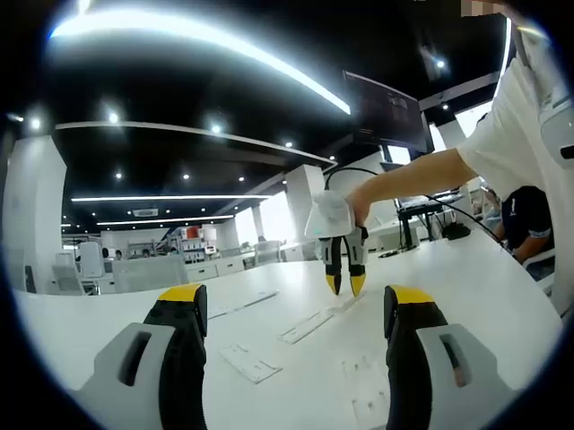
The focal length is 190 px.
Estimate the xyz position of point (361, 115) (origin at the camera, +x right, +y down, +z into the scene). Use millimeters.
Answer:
(316, -429, 752)

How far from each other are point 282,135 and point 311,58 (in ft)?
5.935

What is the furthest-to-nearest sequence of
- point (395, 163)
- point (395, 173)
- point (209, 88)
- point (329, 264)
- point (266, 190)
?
1. point (266, 190)
2. point (209, 88)
3. point (395, 163)
4. point (329, 264)
5. point (395, 173)

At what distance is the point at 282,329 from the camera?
0.269 meters

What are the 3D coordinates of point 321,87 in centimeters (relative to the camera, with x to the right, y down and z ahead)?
(37.1, -157.6, 207.6)

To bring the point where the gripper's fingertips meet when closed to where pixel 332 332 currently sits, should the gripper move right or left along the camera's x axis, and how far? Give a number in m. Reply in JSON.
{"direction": "right", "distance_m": 0.059}

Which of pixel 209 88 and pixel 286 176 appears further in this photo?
pixel 286 176

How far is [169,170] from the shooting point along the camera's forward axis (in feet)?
11.286

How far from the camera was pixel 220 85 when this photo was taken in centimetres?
199.9

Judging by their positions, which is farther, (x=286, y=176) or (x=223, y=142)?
(x=286, y=176)

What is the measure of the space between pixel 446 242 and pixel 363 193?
0.472 metres

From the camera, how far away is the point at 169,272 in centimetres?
90.5

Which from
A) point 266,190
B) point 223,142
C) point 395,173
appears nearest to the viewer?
point 395,173

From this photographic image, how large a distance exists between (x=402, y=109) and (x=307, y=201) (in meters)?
4.040

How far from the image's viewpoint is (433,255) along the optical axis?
1.372 ft

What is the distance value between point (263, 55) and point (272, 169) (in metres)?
3.552

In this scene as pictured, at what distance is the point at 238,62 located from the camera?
1718 mm

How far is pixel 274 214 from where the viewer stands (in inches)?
235.83

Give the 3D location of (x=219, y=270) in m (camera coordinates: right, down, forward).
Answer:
(-1.073, 0.906, 2.516)

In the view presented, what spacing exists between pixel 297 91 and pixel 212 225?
4.664 meters

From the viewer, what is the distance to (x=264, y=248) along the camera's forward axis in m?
2.988

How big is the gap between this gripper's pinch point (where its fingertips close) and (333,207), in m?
0.173

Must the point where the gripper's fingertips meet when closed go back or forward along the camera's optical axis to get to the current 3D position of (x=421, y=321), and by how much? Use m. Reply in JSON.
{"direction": "back", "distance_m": 0.064}

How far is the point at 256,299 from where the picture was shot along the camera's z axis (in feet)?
1.532

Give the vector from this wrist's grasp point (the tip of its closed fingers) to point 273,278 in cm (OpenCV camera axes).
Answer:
(-7.5, 23.4, 61.7)

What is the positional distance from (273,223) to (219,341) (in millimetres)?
5737
